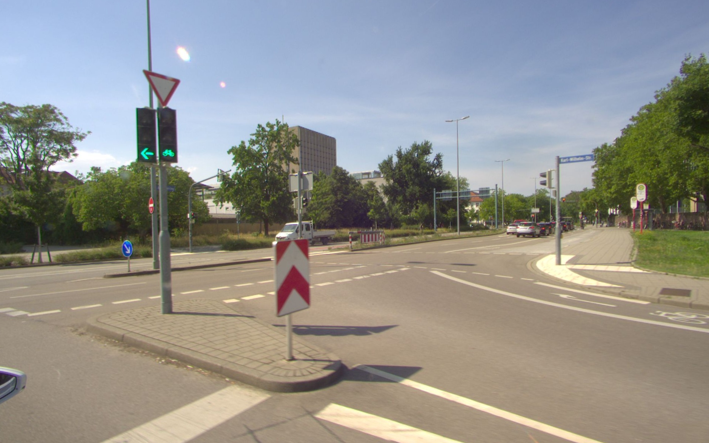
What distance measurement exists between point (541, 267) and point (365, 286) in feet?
21.5

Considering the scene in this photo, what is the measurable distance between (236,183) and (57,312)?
133ft

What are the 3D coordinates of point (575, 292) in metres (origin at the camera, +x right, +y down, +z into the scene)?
(5.24, 1.61, 8.76)

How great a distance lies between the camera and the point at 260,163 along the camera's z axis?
5054cm

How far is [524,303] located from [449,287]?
1.93 meters

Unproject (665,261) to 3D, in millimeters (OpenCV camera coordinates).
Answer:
(9860, 1209, 11719)

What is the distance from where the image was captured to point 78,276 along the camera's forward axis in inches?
544

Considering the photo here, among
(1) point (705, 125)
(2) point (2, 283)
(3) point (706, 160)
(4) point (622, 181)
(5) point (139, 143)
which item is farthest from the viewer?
(4) point (622, 181)

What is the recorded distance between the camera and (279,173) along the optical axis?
49717 millimetres

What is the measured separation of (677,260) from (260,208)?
3896 cm

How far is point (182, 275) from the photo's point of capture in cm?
1282

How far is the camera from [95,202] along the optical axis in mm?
31317

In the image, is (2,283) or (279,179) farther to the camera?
(279,179)

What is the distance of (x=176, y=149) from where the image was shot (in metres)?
5.88

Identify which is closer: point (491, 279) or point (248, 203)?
point (491, 279)

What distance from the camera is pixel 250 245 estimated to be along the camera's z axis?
33171 millimetres

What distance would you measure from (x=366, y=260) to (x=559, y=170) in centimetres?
817

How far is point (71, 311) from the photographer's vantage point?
22.5ft

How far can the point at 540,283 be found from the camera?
32.2 feet

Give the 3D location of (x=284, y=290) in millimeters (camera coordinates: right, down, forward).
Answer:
(-1642, 1559, 8665)

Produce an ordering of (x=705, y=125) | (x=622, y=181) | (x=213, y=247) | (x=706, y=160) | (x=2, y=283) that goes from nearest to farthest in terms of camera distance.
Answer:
1. (x=2, y=283)
2. (x=705, y=125)
3. (x=213, y=247)
4. (x=706, y=160)
5. (x=622, y=181)

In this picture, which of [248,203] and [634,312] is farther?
[248,203]

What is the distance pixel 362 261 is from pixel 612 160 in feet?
194
